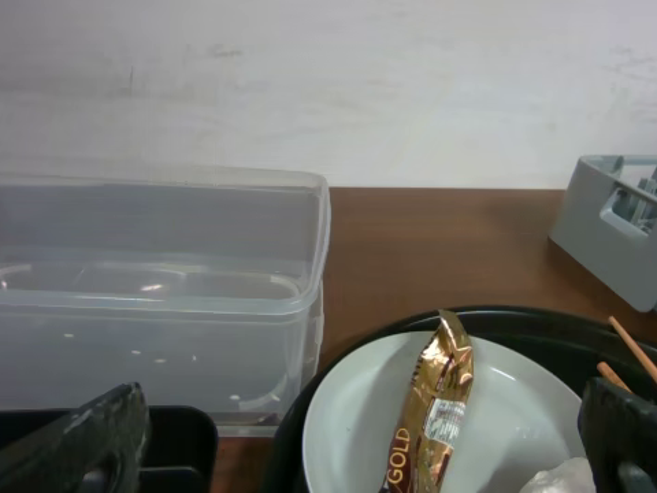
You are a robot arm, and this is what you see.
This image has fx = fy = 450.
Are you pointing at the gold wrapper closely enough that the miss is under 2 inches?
No

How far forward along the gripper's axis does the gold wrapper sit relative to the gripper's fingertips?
5.5 inches

